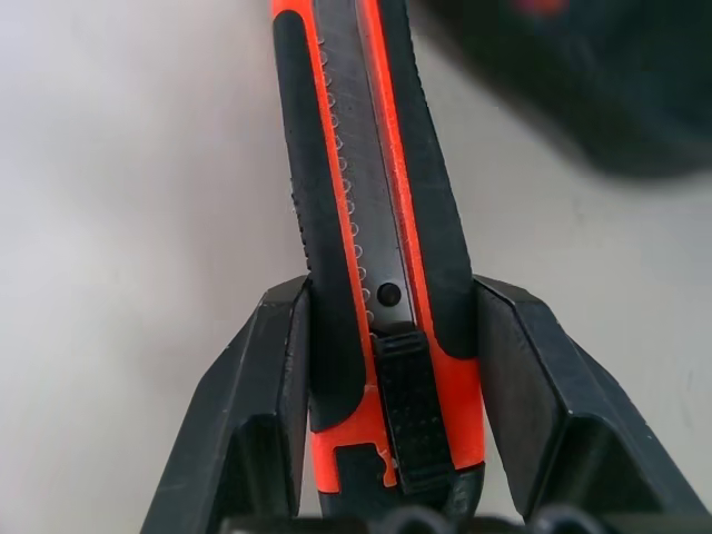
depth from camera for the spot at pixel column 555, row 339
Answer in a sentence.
The camera is separated from the spot at pixel column 555, row 339 by 6.9 cm.

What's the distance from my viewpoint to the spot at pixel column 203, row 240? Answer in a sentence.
In camera coordinates, the spot at pixel column 203, row 240 has a depth of 10.6 cm.

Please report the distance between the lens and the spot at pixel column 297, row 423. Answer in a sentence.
The camera's distance to the spot at pixel column 297, row 423 comes out to 7.1 cm.

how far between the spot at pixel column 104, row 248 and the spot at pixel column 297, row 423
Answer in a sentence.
The spot at pixel column 104, row 248 and the spot at pixel column 297, row 423 sit about 7.2 cm from each other.

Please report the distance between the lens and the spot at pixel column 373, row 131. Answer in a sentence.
The camera sees the spot at pixel column 373, row 131 at a depth of 9.5 cm.

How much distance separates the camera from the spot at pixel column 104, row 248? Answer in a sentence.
Judging by eye, the spot at pixel column 104, row 248 is 10.8 cm from the camera.

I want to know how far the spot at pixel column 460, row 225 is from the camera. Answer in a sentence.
The depth of the spot at pixel column 460, row 225 is 9.3 cm.

